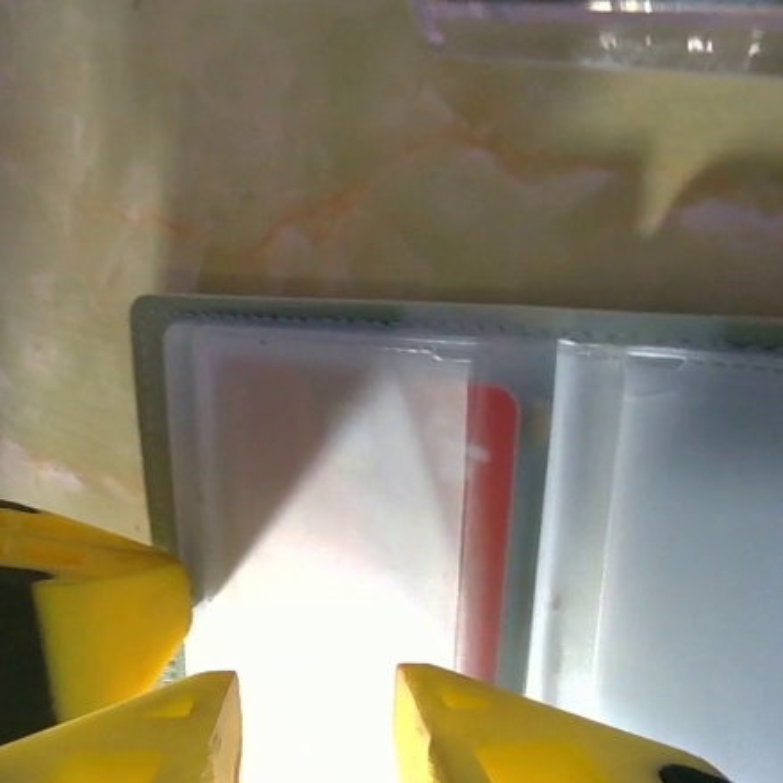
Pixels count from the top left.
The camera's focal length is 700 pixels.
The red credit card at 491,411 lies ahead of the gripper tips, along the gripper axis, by 2.8 centimeters.
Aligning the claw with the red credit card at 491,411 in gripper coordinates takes 2.7 centimeters to the right and 3.0 centimeters up.
